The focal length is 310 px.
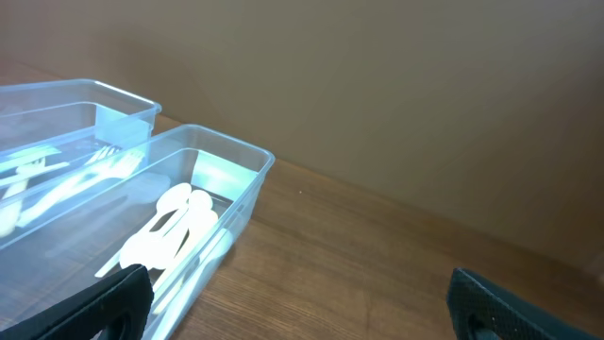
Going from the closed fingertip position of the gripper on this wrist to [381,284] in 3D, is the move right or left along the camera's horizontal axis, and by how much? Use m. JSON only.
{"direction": "right", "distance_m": 0.105}

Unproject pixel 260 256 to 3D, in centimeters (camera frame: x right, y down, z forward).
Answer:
(-4.6, 10.5, 36.9)

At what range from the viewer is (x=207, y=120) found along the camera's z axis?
25.61 inches

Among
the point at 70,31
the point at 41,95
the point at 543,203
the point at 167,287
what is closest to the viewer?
the point at 167,287

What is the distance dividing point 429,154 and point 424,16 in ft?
0.786

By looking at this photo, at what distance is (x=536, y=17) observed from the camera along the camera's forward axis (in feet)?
1.510

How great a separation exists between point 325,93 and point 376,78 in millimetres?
95

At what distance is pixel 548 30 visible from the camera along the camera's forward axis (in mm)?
464

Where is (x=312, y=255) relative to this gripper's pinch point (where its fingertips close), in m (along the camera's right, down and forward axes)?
(0.018, 0.078, 0.305)

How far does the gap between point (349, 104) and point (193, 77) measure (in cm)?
31.7

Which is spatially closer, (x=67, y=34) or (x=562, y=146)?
(x=562, y=146)

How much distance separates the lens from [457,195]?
59.8 cm

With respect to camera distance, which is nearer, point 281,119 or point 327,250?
point 327,250

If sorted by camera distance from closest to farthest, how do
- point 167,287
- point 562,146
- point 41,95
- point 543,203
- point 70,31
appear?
point 167,287
point 41,95
point 562,146
point 543,203
point 70,31

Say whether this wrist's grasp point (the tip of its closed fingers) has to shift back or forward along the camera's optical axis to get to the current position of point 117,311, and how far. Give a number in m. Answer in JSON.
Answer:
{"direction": "back", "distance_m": 0.017}

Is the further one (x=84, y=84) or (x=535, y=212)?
(x=535, y=212)

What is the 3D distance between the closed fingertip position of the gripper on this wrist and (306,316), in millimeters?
245

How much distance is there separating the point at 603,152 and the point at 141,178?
2.362 feet

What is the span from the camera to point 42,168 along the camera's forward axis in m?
0.373

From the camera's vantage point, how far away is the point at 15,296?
244 mm

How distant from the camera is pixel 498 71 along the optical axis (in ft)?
1.640

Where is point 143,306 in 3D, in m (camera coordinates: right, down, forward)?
(-0.047, 0.041, 0.091)

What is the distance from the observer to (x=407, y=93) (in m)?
0.544

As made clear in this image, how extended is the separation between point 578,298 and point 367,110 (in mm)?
473

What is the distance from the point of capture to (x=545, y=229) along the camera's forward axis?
587 mm

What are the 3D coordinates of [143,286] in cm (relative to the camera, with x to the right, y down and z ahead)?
(-4.6, 3.5, 9.1)

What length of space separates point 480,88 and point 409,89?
4.57 inches
